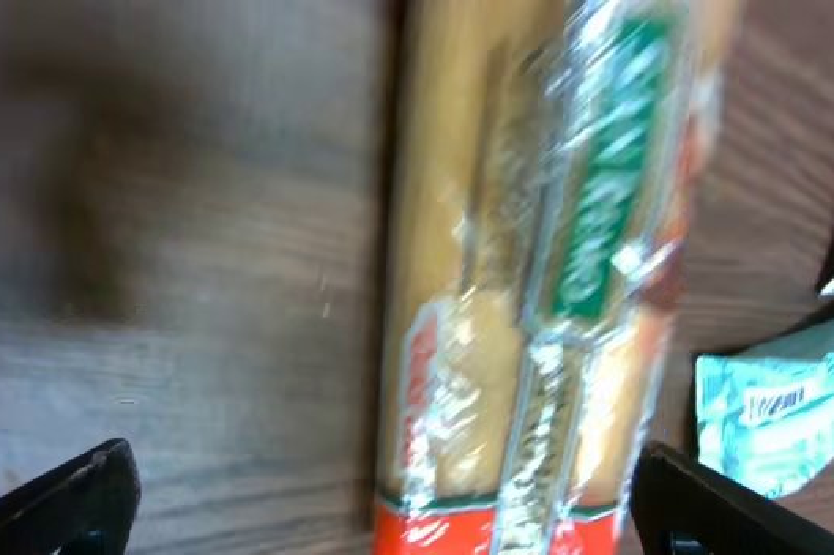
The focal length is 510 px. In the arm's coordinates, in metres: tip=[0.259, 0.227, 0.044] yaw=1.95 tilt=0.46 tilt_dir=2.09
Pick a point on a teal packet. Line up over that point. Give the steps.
Teal packet: at (793, 396)
Where the gripper would land: (299, 349)
Error right in the picture: about 0.202 m
Error up in the picture: about -0.053 m
Picture right, in the arm's axes = (cos(yaw), sin(yaw)) = (cos(1.95), sin(1.95)) = (-0.370, 0.929)
Picture up, in the arm's axes = (-sin(yaw), cos(yaw)) = (-0.929, -0.370)
Move = error right * picture right + error up * picture up = 0.202 * (-0.370, 0.929) + (-0.053) * (-0.929, -0.370) = (-0.026, 0.207) m
Target = tip + move = (0.259, 0.227) + (-0.026, 0.207) = (0.233, 0.434) m
Distance to move = sqrt((-0.026)^2 + 0.207^2) = 0.209 m
Lined up before moving (within 0.02 m)? 0.209 >= 0.02, so no
